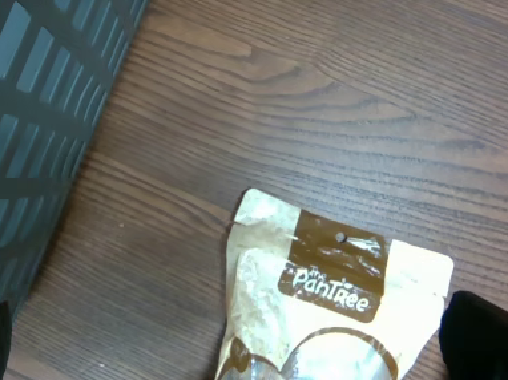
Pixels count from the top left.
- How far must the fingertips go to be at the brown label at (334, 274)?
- 228 millimetres.
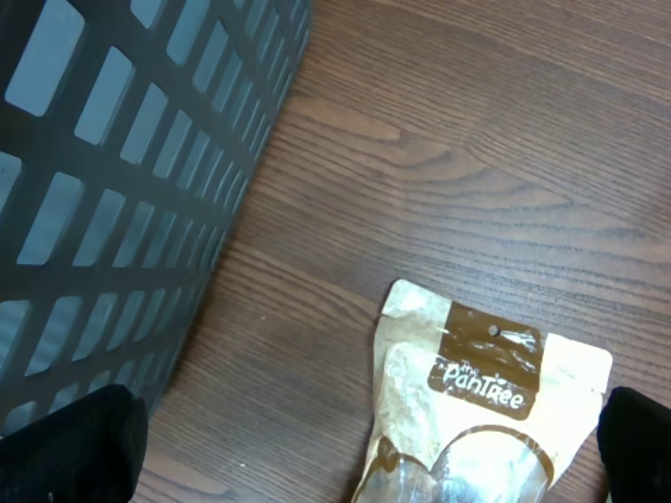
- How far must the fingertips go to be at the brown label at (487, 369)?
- 228 millimetres.
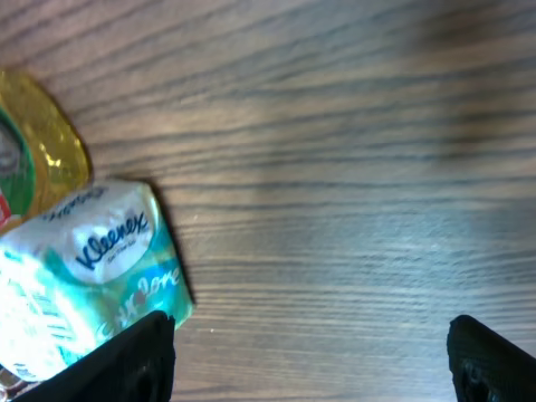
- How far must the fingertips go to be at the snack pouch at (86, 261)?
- 85 millimetres.
